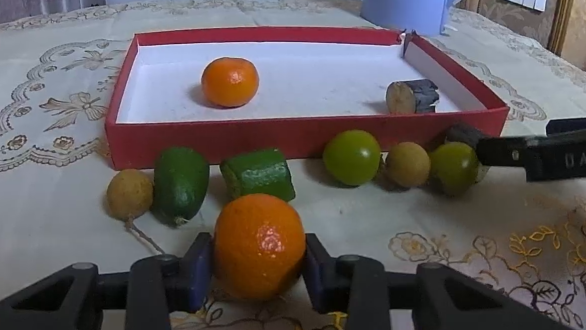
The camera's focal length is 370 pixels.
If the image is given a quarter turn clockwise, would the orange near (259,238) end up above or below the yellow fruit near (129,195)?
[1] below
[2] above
1

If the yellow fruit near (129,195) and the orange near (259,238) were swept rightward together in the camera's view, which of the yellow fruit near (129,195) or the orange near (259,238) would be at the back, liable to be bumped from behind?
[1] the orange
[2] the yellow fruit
2

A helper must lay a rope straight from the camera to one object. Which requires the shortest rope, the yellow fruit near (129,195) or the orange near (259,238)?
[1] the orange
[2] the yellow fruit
1

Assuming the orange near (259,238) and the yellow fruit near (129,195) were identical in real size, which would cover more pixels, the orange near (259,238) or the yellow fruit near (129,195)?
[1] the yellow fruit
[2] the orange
2

